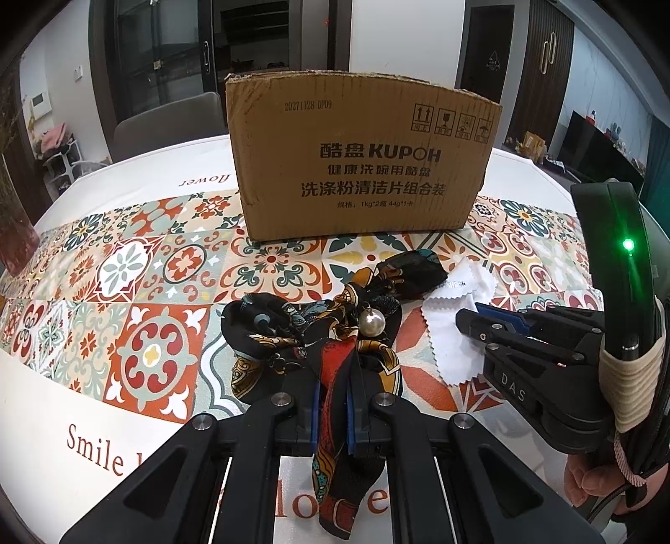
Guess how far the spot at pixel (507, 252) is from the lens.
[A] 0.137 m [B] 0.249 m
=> [B] 0.249 m
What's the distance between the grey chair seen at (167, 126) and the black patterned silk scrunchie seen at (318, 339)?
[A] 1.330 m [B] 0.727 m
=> [B] 0.727 m
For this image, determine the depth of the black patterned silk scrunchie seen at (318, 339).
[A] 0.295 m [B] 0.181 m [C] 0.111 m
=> [C] 0.111 m
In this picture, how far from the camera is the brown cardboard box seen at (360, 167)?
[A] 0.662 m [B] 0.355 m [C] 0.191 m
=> [C] 0.191 m
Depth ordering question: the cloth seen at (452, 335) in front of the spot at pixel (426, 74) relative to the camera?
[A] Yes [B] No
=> [A] Yes
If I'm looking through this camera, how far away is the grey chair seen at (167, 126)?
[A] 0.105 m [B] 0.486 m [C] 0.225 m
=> [B] 0.486 m
